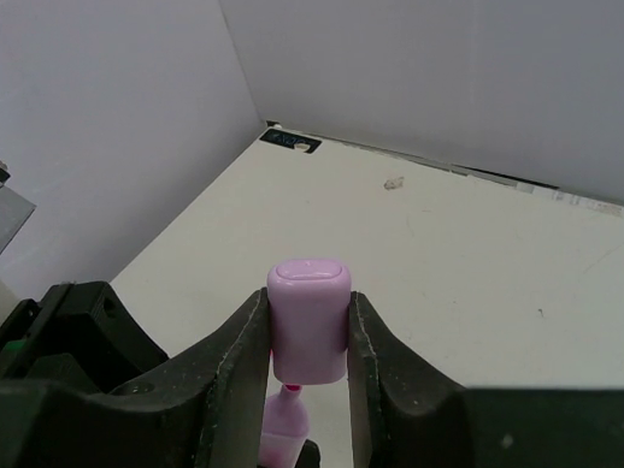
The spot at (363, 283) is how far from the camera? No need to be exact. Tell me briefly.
From the viewpoint of this photo, the spot at (363, 283) is 0.56 m away.
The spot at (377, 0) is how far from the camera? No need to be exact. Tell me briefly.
From the viewpoint of this photo, the spot at (377, 0) is 0.58 m away.
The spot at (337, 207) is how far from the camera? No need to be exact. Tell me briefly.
From the viewpoint of this photo, the spot at (337, 207) is 0.66 m away.
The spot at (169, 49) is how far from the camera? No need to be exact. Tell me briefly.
From the viewpoint of this photo, the spot at (169, 49) is 0.67 m away.
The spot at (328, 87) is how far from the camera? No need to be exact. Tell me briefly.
From the viewpoint of this photo, the spot at (328, 87) is 0.72 m away.
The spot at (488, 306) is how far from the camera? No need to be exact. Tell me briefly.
From the viewpoint of this photo, the spot at (488, 306) is 0.50 m away.
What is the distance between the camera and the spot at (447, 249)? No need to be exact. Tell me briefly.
From where the picture was taken, the spot at (447, 249) is about 0.57 m away.
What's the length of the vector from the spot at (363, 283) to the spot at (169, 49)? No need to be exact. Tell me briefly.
From the spot at (363, 283) to the spot at (169, 49) it is 0.42 m.
